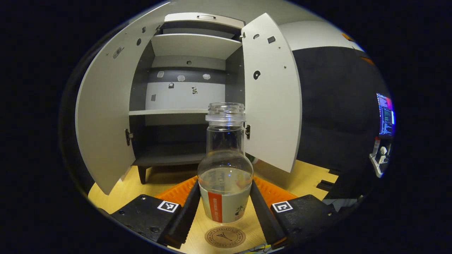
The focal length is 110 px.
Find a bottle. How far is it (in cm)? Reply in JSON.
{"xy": [225, 165], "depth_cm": 10.0}
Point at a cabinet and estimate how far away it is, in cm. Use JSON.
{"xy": [187, 116], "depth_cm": 57.6}
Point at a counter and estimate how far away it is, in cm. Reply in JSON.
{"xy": [303, 176], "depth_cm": 37.1}
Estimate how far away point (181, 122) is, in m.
0.571
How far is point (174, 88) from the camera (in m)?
0.552
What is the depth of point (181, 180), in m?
0.400
